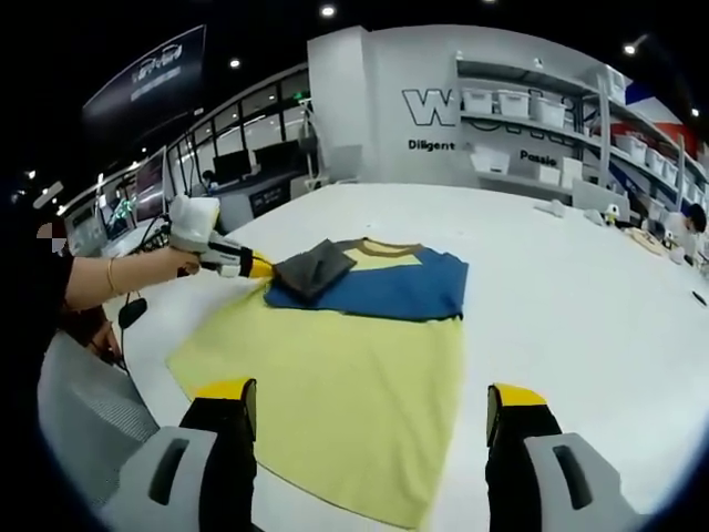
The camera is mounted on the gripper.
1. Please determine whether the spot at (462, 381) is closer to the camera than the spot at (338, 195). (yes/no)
Yes
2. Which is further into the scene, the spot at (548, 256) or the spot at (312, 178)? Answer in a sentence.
Looking at the spot at (548, 256) and the spot at (312, 178), the one further back is the spot at (312, 178).
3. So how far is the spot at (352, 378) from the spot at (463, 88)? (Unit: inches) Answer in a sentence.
Measured in 3D, the distance from the spot at (352, 378) to the spot at (463, 88) is 89.4in.
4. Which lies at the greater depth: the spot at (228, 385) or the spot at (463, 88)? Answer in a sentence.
Looking at the spot at (228, 385) and the spot at (463, 88), the one further back is the spot at (463, 88).
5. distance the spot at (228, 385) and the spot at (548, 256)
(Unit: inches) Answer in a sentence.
Going straight from the spot at (228, 385) to the spot at (548, 256) covers 22.3in.
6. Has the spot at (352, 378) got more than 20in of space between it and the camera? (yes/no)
No
